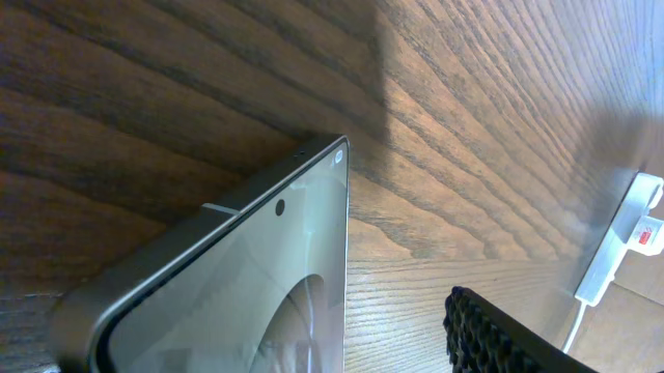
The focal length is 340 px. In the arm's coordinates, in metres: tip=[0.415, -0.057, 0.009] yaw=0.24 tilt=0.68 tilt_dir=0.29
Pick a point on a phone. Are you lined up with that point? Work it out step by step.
Phone: pixel (222, 300)
Going straight down, the gripper lands at: (310, 286)
Offset right in the image ≈ -0.028 m
Offset up in the image ≈ 0.015 m (as if seen from straight overhead; perspective puts the point's pixel below the landing spot)
Image right, in the arm's axes = (cos(yaw), sin(yaw)) = (cos(0.24), sin(0.24)) = (0.971, 0.238)
Image up, in the arm's axes = (-sin(yaw), cos(yaw)) = (-0.238, 0.971)
Move = offset right * image right + offset up * image up = -0.028 * (0.971, 0.238) + 0.015 * (-0.238, 0.971) = (-0.031, 0.008) m
Goal = tip + move = (0.415, -0.057) + (-0.031, 0.008) = (0.384, -0.049) m
Length of the move = sqrt((-0.031)^2 + 0.008^2) = 0.032 m
Lined up (within 0.02 m)? 0.032 >= 0.02, so no
